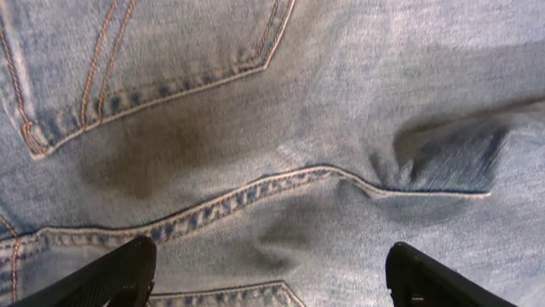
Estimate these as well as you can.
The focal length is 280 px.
Prompt: Sideways distance, fingertips to the denim at 283,135 in centimetres? Just the number. Count left as positive.
Response: -0.5

Prompt: Where is the stitched back pocket at 105,56 left-right relative to the gripper fingers, and how far in centimetres? Just the number. Use signs: + is left.
Response: 8.3

Prompt: Along the gripper's forward direction, how far do the fingertips have left to the denim at 283,135 in centimetres? Just the number.
Response: 7.2

Prompt: camera to the stitched back pocket at 105,56 distance pls
Measure in centimetres. Just the number.
Response: 13.5

